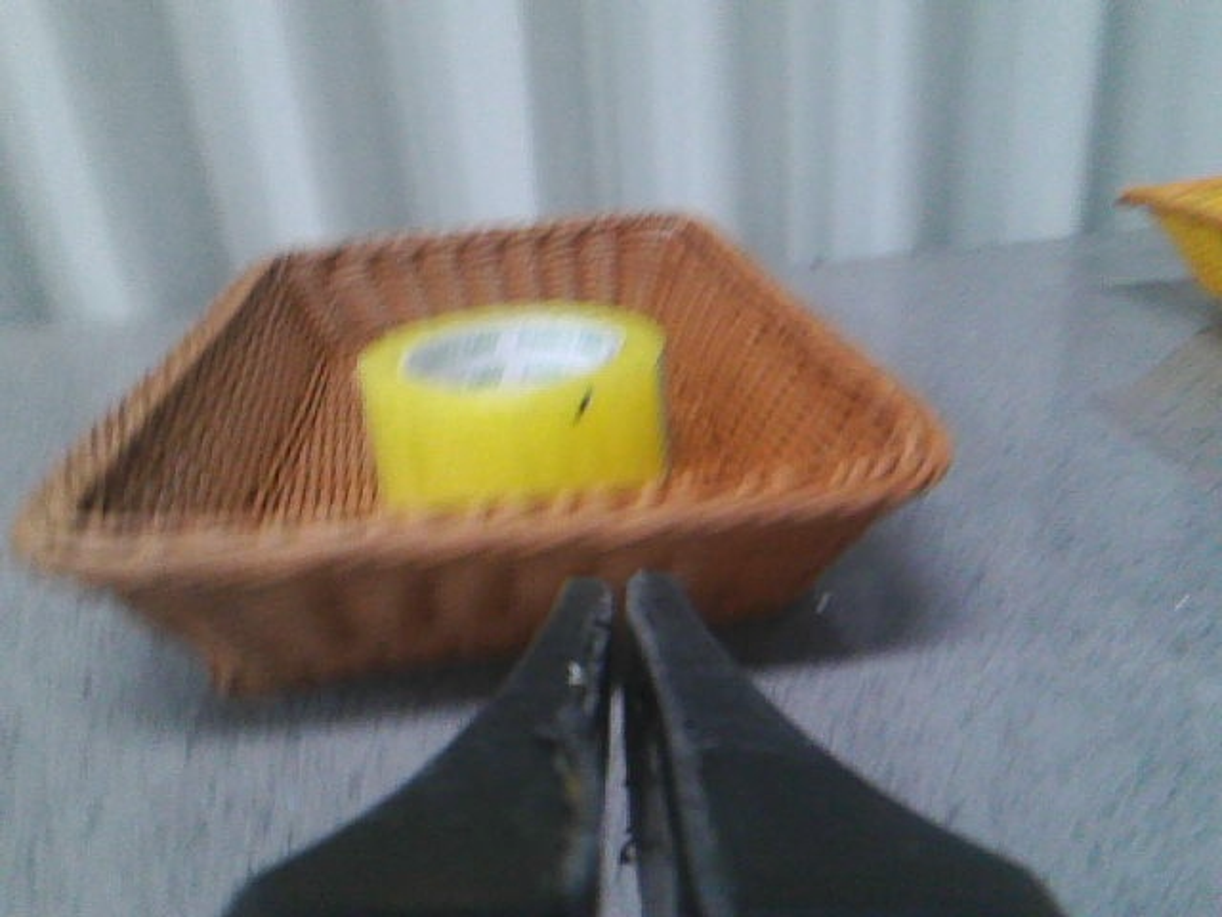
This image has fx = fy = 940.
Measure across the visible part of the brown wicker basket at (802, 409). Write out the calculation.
Physical size: about 25.6 cm
Edges: (19, 513), (888, 375)
Size in pixels = sqrt((888 - 19)^2 + (513 - 375)^2) = 880 px
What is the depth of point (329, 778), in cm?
24.3
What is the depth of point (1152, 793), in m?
0.227
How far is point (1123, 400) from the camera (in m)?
0.439
